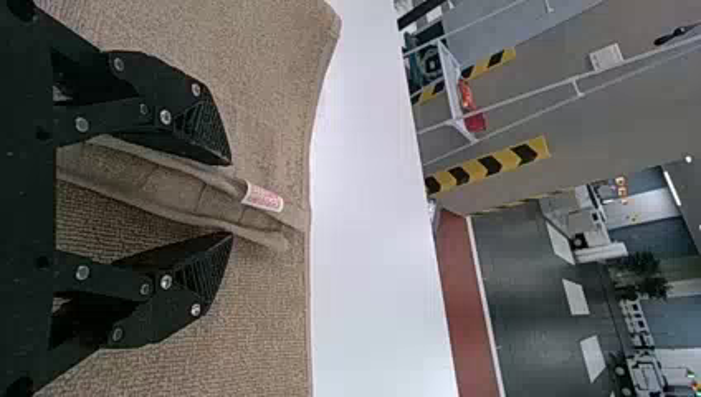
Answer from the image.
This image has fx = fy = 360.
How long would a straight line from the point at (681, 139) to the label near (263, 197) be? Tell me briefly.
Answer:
Looks like 8.0 feet.
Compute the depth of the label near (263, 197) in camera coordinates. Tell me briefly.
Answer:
0.7 feet.
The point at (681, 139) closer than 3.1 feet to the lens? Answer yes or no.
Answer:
no
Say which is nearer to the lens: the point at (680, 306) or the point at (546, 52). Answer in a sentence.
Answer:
The point at (546, 52) is closest.
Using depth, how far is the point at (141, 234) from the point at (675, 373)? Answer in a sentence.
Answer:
They're about 46.2 feet apart.
